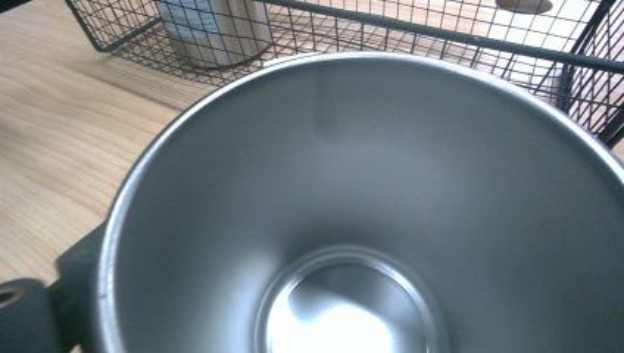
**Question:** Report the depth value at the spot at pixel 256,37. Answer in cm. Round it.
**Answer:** Looks like 27 cm.

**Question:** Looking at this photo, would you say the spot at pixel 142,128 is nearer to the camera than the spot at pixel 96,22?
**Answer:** yes

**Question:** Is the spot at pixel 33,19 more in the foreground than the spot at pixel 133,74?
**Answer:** no

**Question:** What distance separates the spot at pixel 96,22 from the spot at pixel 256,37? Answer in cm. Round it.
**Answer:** Best guess: 23 cm.

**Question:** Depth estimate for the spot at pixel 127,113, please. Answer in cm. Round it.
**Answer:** 24 cm, roughly.

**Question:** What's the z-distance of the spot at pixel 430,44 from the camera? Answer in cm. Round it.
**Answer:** Close to 27 cm.

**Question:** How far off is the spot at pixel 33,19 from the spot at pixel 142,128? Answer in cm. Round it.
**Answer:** About 29 cm, straight-line.

